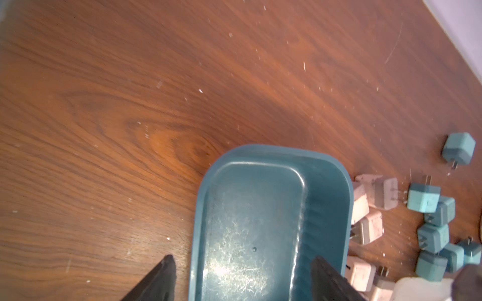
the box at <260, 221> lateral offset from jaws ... 0.026 m to the right
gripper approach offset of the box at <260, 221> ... 0.097 m
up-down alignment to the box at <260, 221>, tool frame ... 0.083 m down
